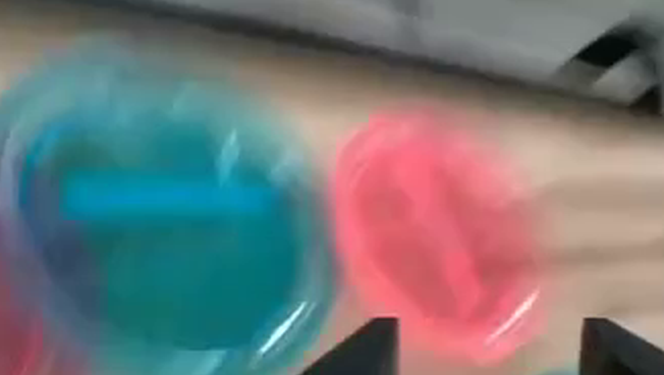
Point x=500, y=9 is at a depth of 231.7 cm.
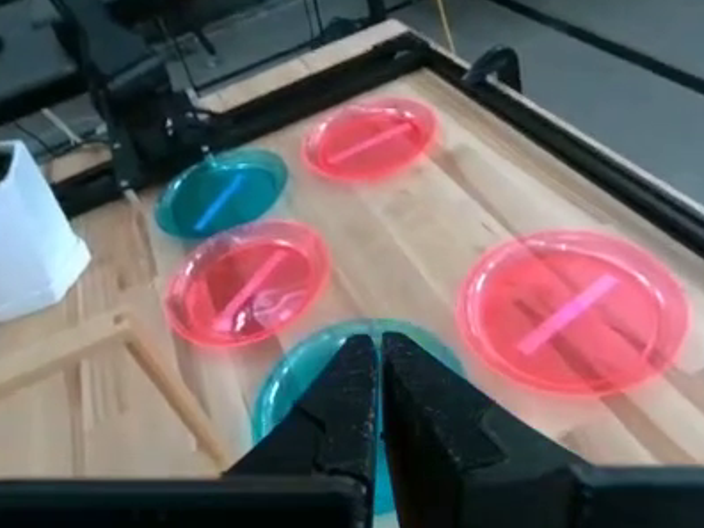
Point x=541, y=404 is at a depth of 39.4 cm.
